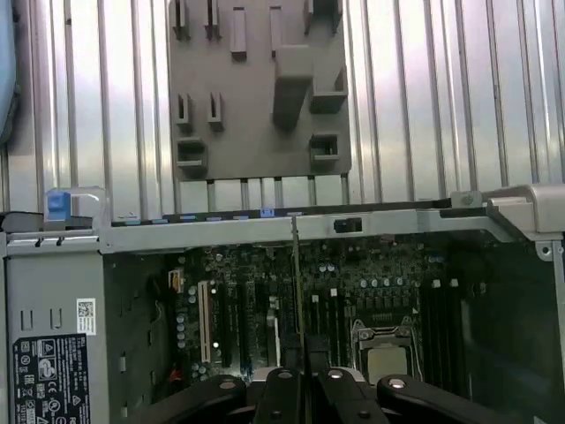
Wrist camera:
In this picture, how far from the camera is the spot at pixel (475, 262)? Approx. 36.3 cm
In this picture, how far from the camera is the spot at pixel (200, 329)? Approx. 37.2 cm
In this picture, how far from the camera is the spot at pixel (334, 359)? Approx. 38.8 cm
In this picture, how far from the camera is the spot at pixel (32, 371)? Approx. 23.8 cm
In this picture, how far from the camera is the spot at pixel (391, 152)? Approx. 42.0 cm
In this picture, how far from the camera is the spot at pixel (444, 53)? Approx. 42.8 cm
